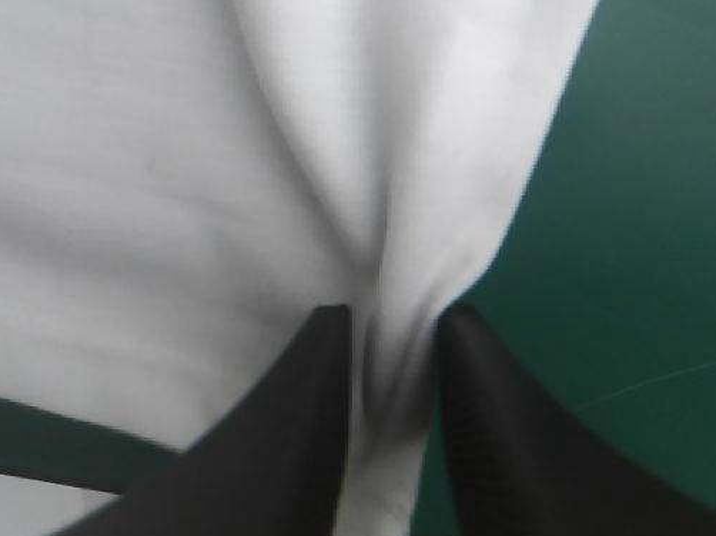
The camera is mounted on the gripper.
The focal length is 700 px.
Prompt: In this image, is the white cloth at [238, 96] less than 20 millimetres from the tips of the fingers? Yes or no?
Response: no

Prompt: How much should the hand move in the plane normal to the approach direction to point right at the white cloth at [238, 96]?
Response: left by 28 millimetres / up by 40 millimetres

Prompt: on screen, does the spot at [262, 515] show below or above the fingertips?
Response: below

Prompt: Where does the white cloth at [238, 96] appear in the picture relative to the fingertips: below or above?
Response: above

